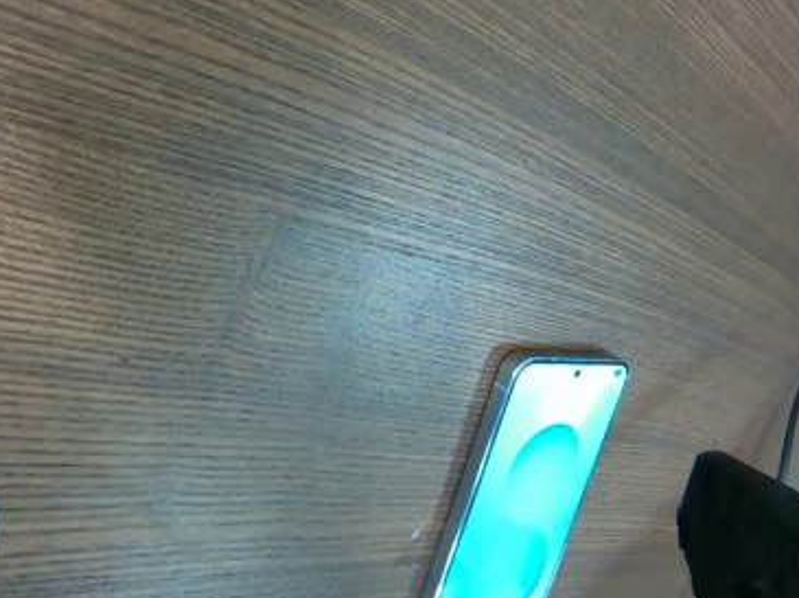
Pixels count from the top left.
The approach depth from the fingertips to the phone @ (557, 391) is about 13.3 centimetres.
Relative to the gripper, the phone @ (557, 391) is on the right.
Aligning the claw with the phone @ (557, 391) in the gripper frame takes 7.7 centimetres to the right and 8.8 centimetres down.
